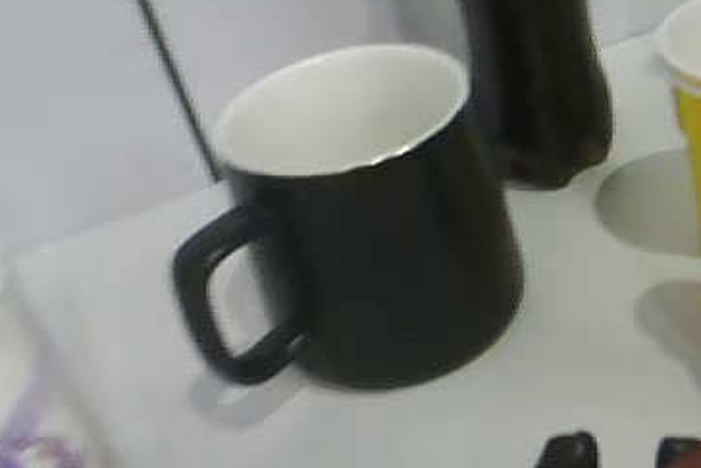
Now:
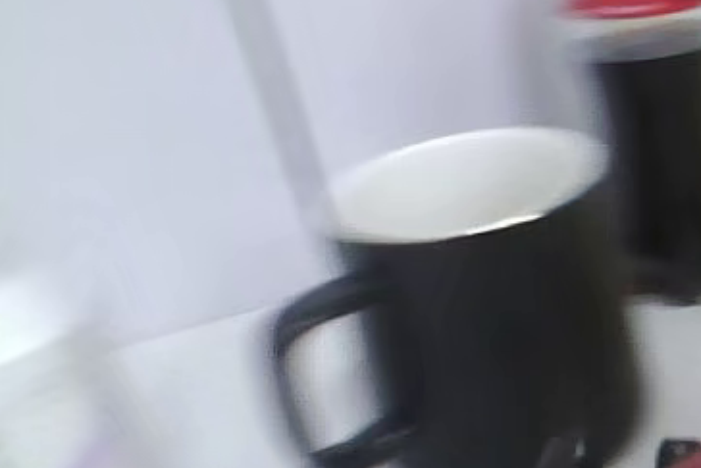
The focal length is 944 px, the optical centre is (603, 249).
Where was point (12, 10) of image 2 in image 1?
out of view
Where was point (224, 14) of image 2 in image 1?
out of view
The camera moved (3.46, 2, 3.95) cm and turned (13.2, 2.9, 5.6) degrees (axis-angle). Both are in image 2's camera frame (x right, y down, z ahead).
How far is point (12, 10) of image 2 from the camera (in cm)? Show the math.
Same point in image 1: out of view, so can't triangulate
Depth ~ 38.5 cm
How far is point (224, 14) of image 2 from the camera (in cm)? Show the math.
Same point in image 1: out of view, so can't triangulate
Depth ~ 41.8 cm
